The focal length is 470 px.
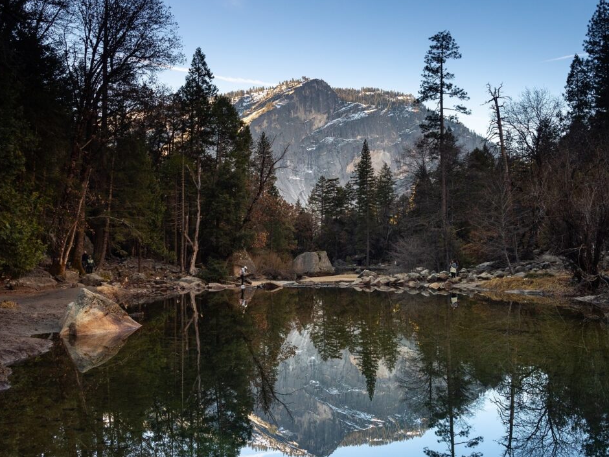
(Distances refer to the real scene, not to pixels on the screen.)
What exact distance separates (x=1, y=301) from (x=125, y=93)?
9.08m

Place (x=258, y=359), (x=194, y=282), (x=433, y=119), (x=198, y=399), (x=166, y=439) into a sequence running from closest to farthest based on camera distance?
(x=166, y=439)
(x=198, y=399)
(x=258, y=359)
(x=194, y=282)
(x=433, y=119)

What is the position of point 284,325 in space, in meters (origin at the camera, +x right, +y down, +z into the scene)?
(-0.50, 2.44, 11.92)

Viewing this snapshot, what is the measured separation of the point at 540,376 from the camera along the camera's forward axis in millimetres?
6119

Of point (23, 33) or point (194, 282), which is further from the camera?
point (194, 282)

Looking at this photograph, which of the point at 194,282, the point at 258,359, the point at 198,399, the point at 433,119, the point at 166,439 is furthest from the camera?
the point at 433,119

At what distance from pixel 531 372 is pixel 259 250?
91.4 feet

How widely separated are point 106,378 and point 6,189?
8.78 m

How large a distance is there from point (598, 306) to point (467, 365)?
27.5ft

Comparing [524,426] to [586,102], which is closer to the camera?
[524,426]

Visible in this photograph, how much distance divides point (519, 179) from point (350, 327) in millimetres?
20636

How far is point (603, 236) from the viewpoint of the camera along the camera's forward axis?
45.1 ft

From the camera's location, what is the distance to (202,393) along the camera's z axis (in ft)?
19.1

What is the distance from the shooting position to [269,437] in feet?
15.5

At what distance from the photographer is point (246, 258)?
101ft

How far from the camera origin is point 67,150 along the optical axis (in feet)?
57.9

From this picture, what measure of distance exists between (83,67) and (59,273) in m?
7.43

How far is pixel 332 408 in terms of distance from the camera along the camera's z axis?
5697 millimetres

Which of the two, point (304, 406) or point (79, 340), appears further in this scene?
point (79, 340)

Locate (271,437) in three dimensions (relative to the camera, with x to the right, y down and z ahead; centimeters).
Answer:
(-33, 210, 475)

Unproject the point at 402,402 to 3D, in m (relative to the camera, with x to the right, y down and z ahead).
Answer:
(1.20, 2.12, 5.69)

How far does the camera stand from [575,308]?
12777mm

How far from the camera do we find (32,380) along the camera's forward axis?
610 cm
